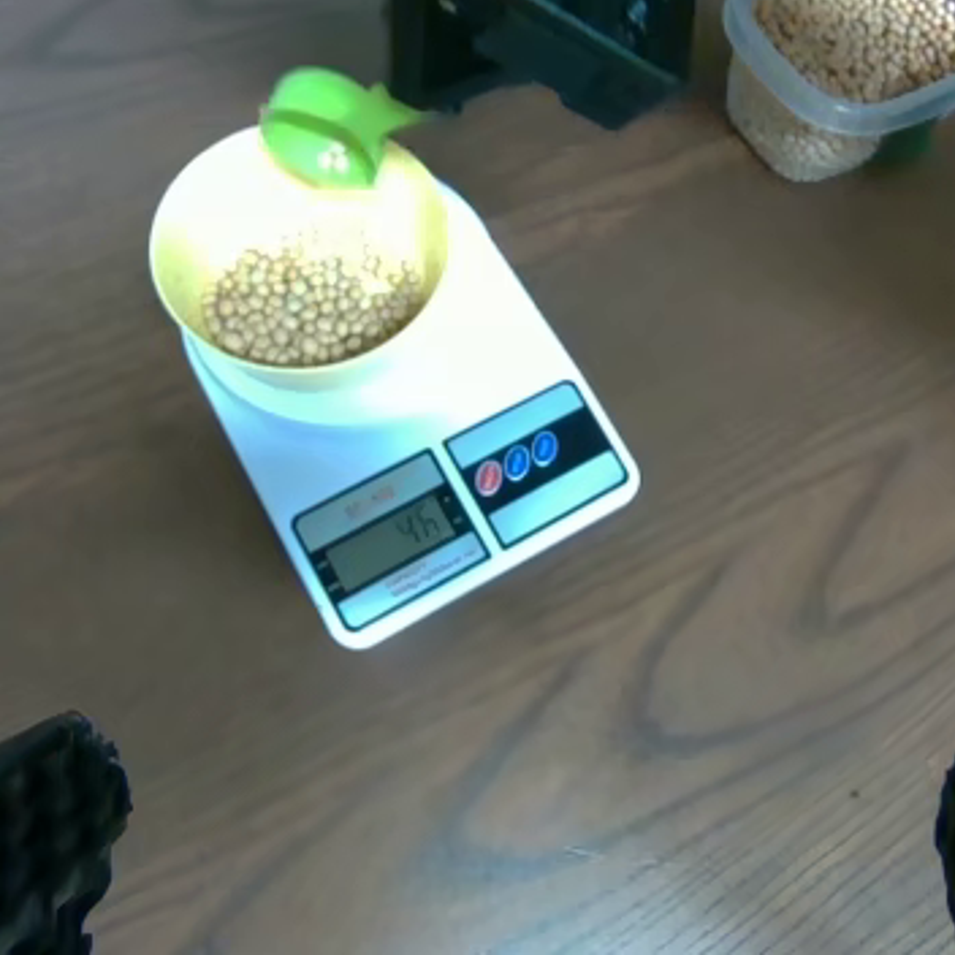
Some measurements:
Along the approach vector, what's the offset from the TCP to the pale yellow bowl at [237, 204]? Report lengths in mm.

321 mm

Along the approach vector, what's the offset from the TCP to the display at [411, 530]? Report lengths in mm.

253 mm

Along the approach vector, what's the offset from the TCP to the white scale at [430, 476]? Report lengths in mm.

269 mm

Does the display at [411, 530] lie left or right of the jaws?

left

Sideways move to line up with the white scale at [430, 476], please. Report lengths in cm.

left 4.8 cm

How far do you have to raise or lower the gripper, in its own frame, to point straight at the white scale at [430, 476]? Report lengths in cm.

down 9.8 cm

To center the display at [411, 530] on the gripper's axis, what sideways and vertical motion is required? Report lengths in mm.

left 55 mm, then down 115 mm

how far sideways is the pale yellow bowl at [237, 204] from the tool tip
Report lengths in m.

left 0.132 m

